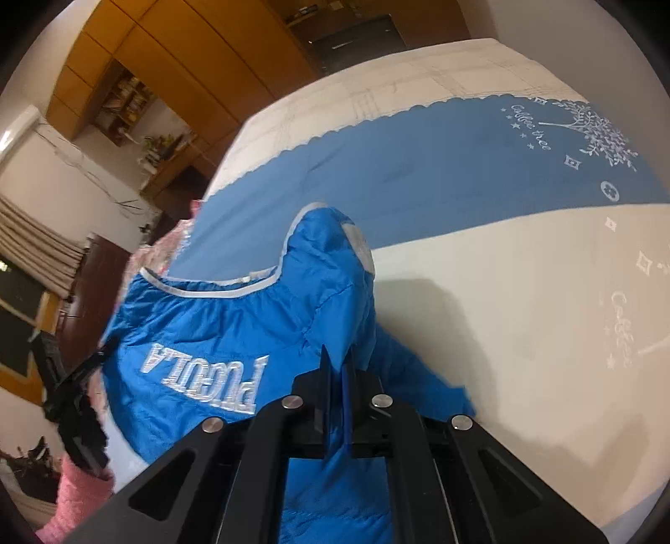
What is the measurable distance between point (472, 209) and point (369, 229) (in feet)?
0.406

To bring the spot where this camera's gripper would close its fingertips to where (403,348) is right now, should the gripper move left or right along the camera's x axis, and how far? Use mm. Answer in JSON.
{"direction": "right", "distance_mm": 56}

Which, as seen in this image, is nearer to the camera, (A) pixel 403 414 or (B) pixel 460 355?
(A) pixel 403 414

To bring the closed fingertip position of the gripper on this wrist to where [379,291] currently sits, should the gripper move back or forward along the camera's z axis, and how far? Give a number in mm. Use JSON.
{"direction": "forward", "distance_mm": 132}

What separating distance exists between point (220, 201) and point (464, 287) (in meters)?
0.543

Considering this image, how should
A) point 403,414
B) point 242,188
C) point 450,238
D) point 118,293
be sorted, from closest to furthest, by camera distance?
1. point 403,414
2. point 450,238
3. point 242,188
4. point 118,293

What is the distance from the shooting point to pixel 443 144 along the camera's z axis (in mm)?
306

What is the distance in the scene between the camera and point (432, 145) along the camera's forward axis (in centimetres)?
31.5

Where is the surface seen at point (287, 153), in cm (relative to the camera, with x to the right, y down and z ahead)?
(-10.0, -27.1, 48.7)

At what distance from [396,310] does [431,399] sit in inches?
3.84

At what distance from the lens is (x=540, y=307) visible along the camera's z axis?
0.175 meters

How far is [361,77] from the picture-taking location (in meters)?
0.553

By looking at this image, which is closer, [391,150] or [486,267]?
[486,267]

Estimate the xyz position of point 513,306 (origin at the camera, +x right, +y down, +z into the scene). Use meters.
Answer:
(0.159, 0.021, 0.190)

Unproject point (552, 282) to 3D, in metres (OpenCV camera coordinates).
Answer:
(0.202, -0.001, 0.177)

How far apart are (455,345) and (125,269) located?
261.3cm

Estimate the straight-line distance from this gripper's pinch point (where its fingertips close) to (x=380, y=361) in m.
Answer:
0.080

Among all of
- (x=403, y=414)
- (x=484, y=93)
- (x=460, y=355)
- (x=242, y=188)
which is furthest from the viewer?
(x=242, y=188)

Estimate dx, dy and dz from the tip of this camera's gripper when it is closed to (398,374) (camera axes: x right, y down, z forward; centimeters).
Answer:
(4.8, 3.6, 6.0)

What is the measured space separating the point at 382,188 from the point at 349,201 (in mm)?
47

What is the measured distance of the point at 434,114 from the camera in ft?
1.135

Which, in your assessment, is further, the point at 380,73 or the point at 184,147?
the point at 184,147

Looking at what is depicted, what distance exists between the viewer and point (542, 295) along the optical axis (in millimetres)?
178

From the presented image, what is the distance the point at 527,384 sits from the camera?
156 mm

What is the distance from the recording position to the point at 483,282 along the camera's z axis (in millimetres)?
213

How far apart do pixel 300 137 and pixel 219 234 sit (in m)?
0.273

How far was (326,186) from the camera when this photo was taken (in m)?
0.375
